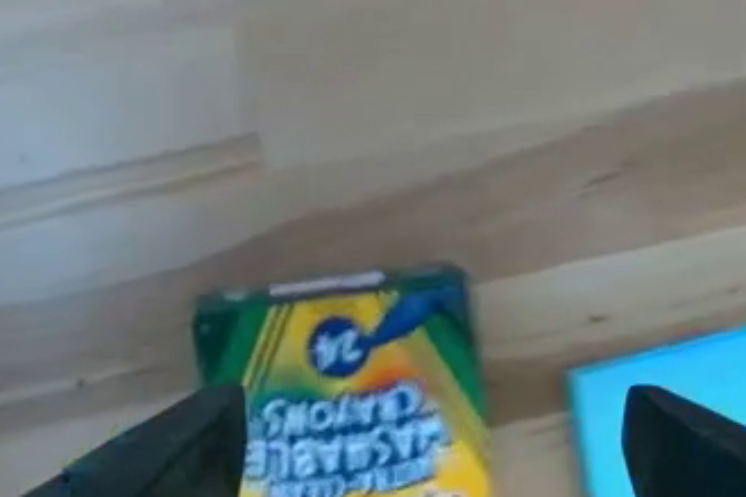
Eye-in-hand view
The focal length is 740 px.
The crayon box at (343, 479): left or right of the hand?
left
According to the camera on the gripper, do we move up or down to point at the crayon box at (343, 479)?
down
